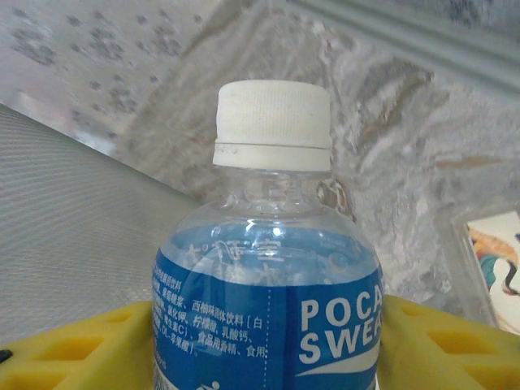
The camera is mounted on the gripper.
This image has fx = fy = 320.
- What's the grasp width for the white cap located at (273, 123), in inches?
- 1.1in
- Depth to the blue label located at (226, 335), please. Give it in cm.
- 6.1cm
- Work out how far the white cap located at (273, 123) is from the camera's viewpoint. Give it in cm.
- 7.6cm
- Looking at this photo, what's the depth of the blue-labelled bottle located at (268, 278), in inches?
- 2.5in
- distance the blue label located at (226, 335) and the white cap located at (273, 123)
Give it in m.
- 0.047m
